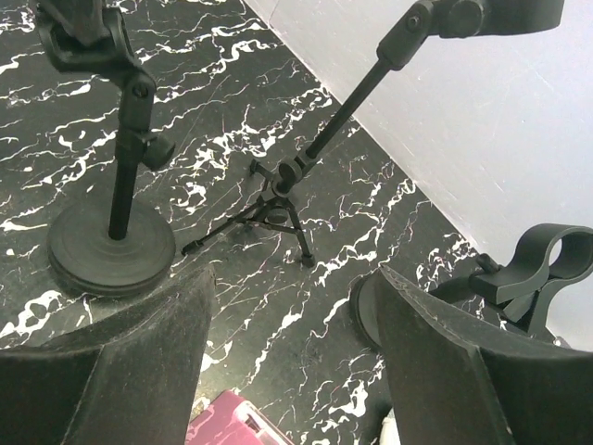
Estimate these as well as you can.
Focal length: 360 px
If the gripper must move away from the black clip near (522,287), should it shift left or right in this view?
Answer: left
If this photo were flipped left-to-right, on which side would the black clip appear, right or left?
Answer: left
